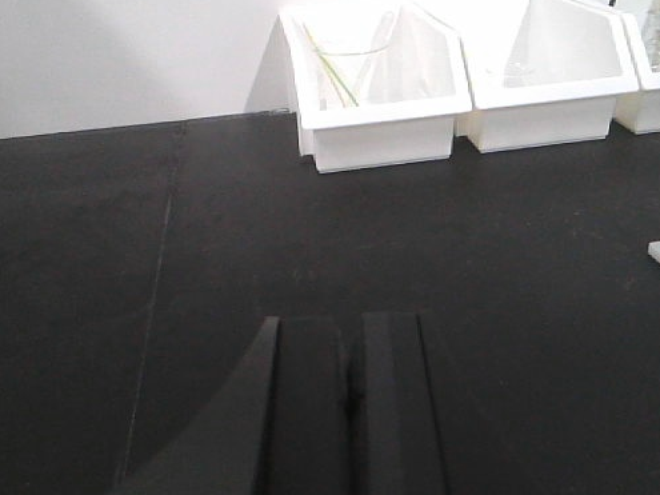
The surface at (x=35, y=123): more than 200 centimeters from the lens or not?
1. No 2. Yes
1
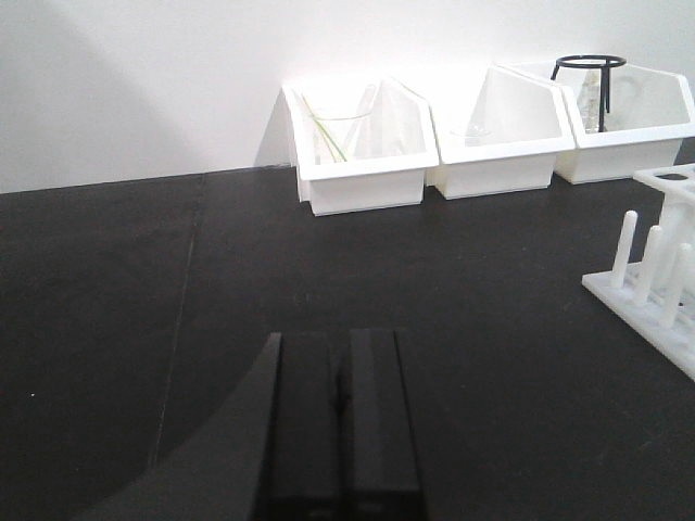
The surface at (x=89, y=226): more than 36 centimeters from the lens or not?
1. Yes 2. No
1
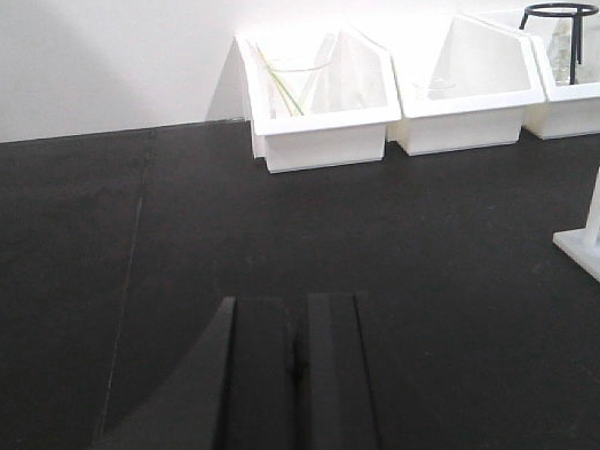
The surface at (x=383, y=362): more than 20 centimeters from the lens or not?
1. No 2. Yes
1
